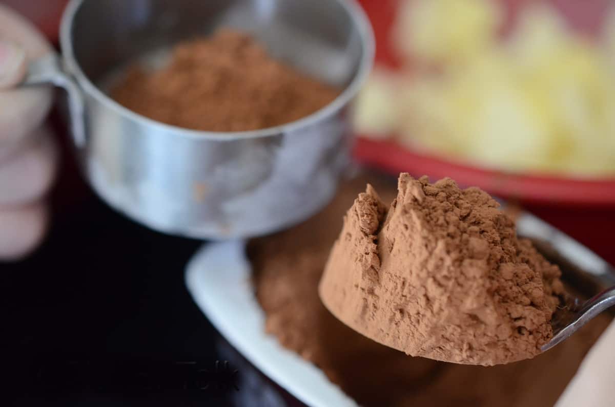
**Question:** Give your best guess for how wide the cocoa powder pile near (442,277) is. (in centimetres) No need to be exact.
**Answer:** About 4 centimetres

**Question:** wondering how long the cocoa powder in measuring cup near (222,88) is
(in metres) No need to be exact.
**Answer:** About 0.06 metres

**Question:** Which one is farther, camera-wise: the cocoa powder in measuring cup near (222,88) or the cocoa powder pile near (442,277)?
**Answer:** The cocoa powder in measuring cup

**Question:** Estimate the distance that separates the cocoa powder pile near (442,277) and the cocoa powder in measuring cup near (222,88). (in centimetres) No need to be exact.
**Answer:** About 10 centimetres

